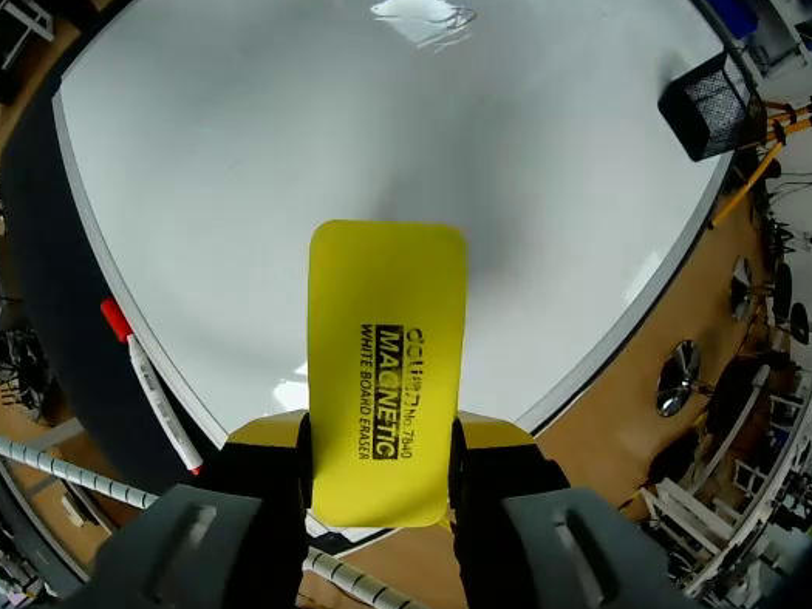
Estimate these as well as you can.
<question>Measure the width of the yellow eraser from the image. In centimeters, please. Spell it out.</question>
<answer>four centimetres</answer>
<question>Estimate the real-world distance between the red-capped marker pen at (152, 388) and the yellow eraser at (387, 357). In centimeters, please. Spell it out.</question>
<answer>twenty-one centimetres</answer>
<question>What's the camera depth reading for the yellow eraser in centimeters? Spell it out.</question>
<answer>nine centimetres</answer>
